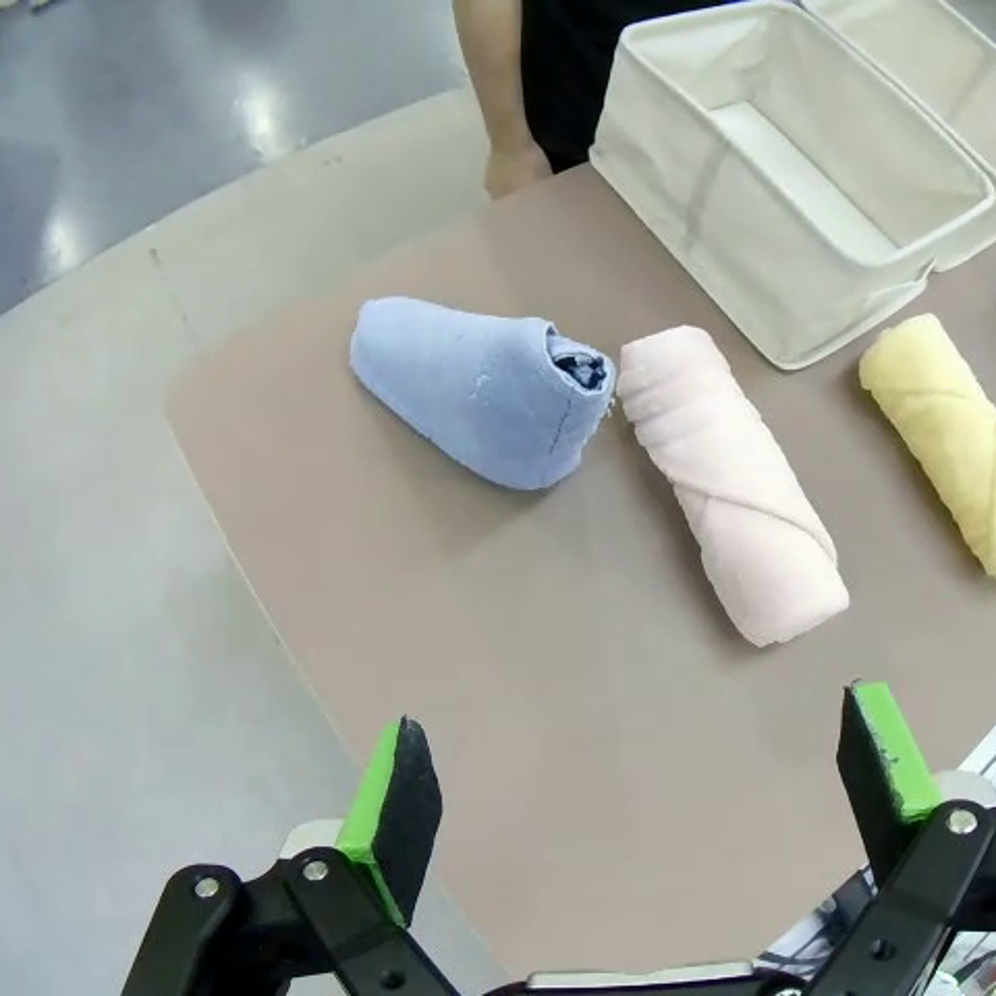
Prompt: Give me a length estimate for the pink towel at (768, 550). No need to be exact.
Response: Approximately 22 centimeters

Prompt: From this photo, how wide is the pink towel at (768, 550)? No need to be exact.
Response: Approximately 7 centimeters

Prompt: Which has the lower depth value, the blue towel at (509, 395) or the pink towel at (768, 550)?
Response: The blue towel

